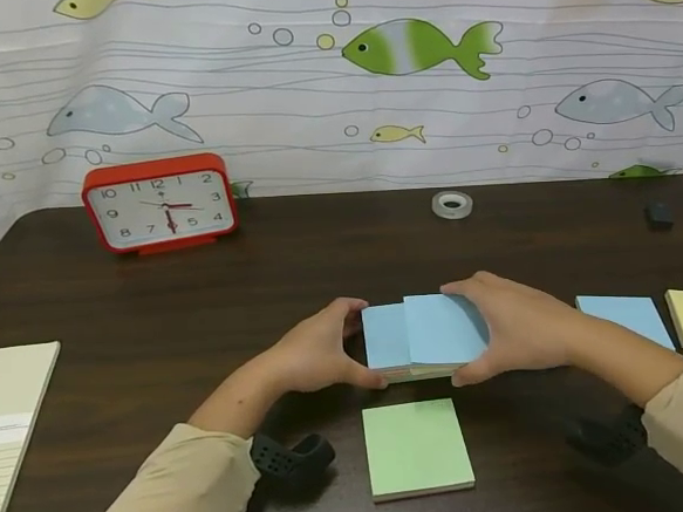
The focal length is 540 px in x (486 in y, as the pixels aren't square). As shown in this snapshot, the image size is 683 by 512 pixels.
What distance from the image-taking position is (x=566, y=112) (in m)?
0.644

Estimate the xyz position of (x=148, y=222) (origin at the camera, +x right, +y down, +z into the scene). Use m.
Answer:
(-0.213, -0.043, 0.637)

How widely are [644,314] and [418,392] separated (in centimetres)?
24.4

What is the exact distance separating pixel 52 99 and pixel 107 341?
0.283m

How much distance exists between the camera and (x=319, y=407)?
1.628 feet

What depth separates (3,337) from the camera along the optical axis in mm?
559

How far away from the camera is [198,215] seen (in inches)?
25.53

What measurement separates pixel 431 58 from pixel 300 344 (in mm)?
375

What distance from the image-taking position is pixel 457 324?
0.434 meters

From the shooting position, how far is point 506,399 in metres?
0.452

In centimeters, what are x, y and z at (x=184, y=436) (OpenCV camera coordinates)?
(-10.1, 13.1, 37.7)

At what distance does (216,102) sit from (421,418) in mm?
425

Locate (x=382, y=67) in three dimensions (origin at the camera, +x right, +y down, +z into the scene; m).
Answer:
(0.046, -0.230, 0.586)

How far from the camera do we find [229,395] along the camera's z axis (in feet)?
1.308

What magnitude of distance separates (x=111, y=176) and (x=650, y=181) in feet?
2.274

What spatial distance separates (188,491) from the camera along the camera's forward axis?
1.138 feet

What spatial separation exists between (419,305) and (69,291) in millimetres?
384

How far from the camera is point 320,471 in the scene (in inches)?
15.95
